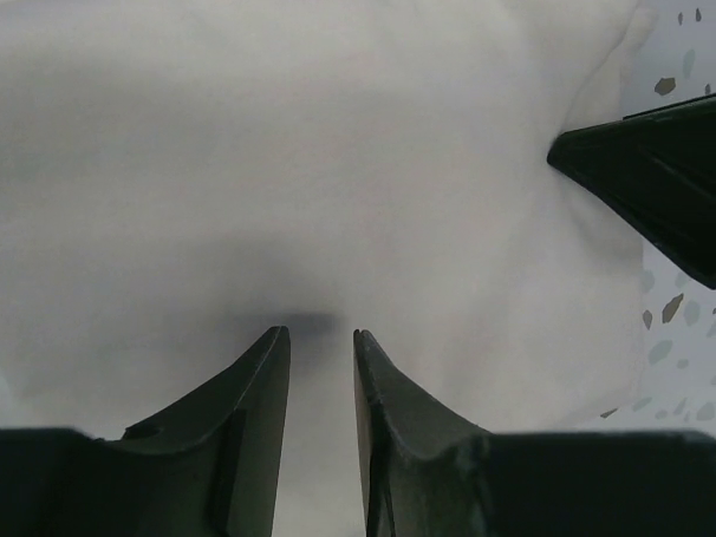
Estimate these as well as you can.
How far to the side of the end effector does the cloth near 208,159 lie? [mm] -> left: 40 mm
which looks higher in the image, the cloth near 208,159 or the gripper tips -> the cloth near 208,159
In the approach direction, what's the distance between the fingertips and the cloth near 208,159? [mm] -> 54 mm
